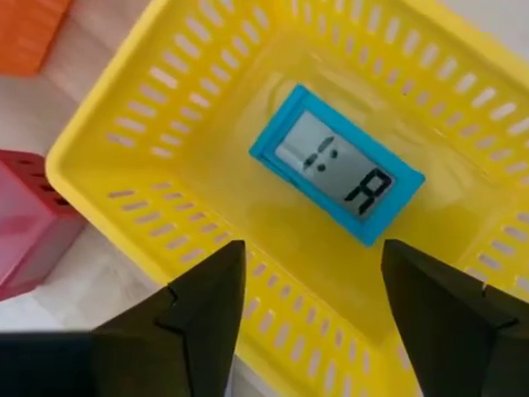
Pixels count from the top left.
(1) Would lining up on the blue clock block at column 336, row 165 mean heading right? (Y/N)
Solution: Y
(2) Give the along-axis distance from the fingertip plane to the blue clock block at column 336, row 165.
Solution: 4 centimetres
